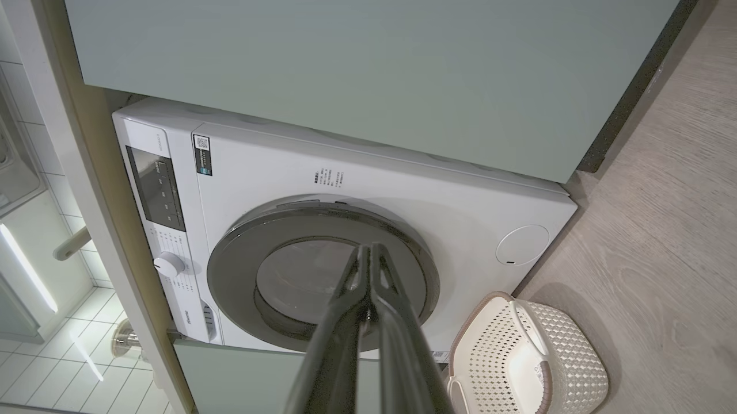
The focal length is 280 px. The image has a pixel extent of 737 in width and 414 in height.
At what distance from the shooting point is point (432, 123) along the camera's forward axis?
17.08 inches

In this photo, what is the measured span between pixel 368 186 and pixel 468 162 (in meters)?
0.19

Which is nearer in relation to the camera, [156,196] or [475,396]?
[156,196]

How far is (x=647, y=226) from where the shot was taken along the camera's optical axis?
0.43 meters

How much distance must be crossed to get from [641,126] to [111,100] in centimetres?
89.3

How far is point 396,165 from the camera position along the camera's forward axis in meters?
0.47

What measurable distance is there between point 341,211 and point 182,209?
11.96 inches

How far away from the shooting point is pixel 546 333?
45.8cm

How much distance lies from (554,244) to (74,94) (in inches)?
35.59

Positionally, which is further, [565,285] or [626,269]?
[565,285]

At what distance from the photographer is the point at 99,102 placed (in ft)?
1.39

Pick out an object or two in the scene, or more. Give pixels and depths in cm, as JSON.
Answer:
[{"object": "door", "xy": [241, 252], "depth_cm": 53.8}, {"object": "knob", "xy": [168, 265], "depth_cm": 58.6}]

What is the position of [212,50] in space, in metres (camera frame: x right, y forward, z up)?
(-0.209, 0.369, 0.214)

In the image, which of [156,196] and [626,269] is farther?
[156,196]

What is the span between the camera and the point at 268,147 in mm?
436

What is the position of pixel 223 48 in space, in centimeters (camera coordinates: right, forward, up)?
(-19.4, 36.8, 21.5)

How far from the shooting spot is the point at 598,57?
392 millimetres

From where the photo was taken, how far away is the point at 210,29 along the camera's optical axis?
0.36 metres
